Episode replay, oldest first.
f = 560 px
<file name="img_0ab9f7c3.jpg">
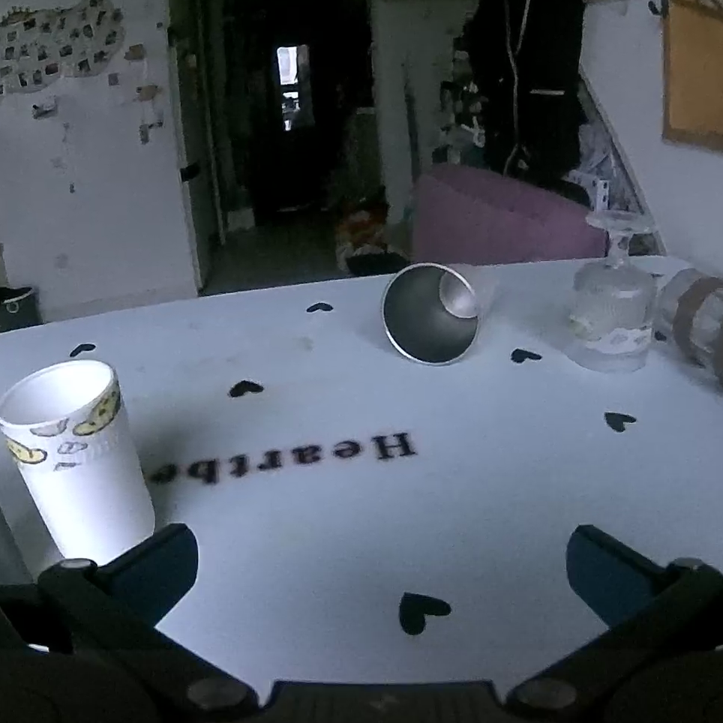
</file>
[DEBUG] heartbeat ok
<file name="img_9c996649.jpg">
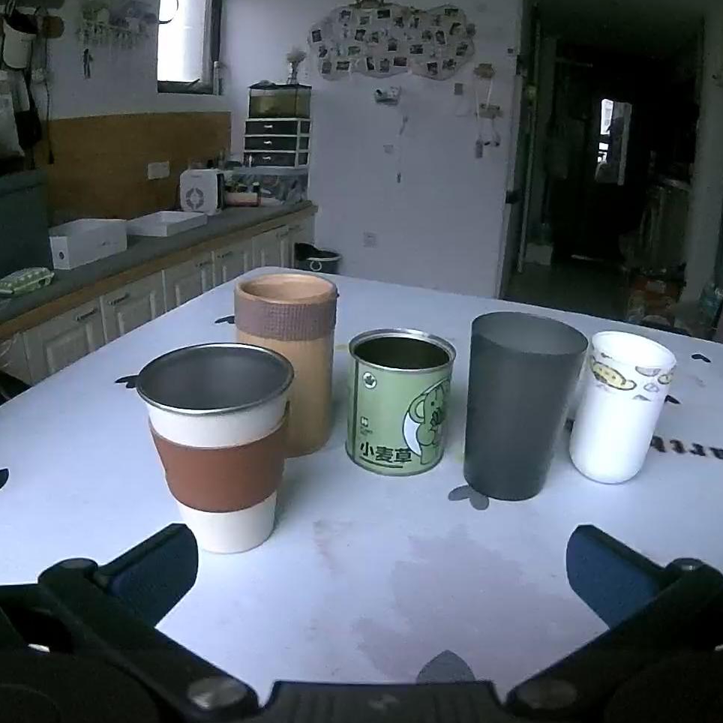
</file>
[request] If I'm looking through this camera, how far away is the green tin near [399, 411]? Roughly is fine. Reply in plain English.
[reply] 37 cm or so.
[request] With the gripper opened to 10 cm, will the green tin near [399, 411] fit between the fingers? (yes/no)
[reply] Yes
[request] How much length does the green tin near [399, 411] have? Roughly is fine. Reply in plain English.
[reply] Around 11 cm, longest side.
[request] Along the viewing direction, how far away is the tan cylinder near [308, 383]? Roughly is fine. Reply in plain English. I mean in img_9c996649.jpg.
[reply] The tan cylinder near [308, 383] sits about 38 cm away.
